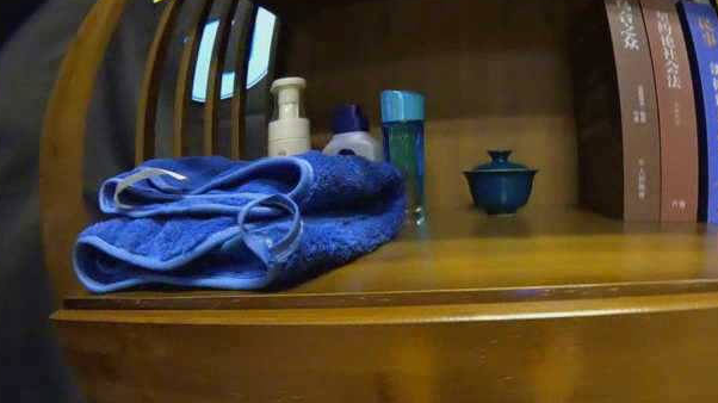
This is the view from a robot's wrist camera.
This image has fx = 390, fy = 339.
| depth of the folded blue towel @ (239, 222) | 15.1 cm. |
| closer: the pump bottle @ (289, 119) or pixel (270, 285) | Pixel (270, 285). |
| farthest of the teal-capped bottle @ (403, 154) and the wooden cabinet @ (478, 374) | The teal-capped bottle. |
